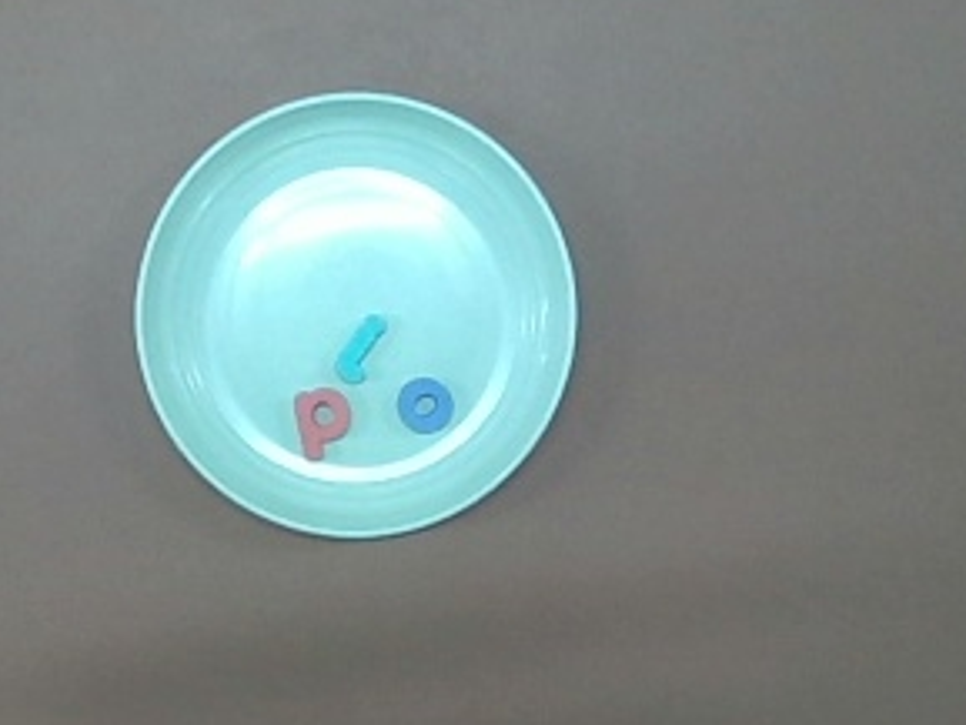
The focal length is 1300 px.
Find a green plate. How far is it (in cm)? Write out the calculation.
Pixel: (355, 288)
Opposite edges: (355, 95), (355, 536)
Apparent size = 536 - 95 = 441 px
Physical size ≈ 19.7 cm
Distance = focal length × physical size / apparent size = 1300 × 19.7 / 441 = 58.1 cm
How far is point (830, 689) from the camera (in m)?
0.63
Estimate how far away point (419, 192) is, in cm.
59.1
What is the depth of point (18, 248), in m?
0.60
